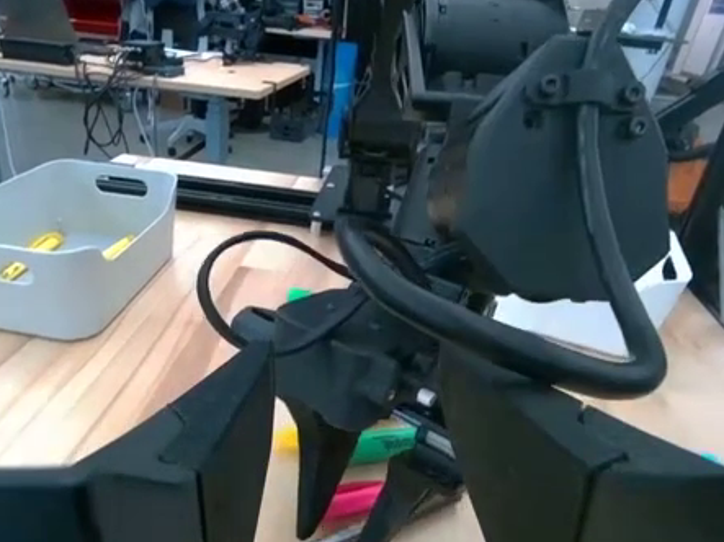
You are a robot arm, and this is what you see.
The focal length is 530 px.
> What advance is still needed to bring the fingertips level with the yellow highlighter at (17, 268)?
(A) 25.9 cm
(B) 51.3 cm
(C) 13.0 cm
A
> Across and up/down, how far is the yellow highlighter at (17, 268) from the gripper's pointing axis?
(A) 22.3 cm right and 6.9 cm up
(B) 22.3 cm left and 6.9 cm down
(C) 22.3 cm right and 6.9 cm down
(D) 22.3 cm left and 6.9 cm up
B
